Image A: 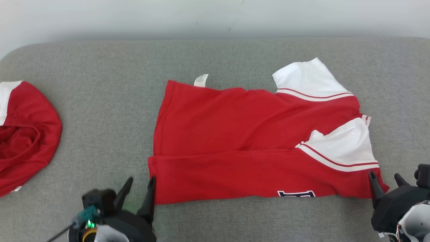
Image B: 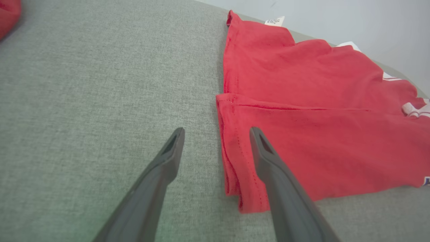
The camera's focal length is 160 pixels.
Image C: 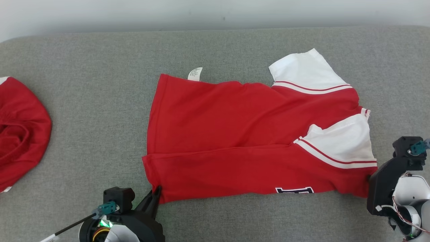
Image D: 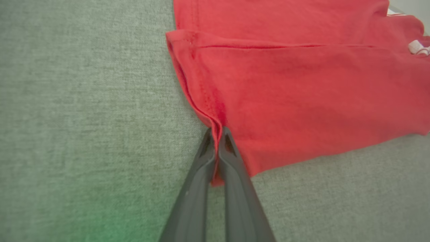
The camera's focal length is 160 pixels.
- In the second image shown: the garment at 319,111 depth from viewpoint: 16.5 centimeters
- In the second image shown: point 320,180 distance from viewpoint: 13.7 centimeters
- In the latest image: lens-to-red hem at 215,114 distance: 10.1 centimeters
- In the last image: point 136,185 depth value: 8.3 centimeters
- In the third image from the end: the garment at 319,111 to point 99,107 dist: 19.7 centimeters
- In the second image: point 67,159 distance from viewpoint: 9.8 centimeters
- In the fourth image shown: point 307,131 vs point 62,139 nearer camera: Point 62,139
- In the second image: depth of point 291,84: 19.2 centimeters
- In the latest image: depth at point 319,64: 13.3 centimeters
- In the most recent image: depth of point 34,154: 7.4 centimeters
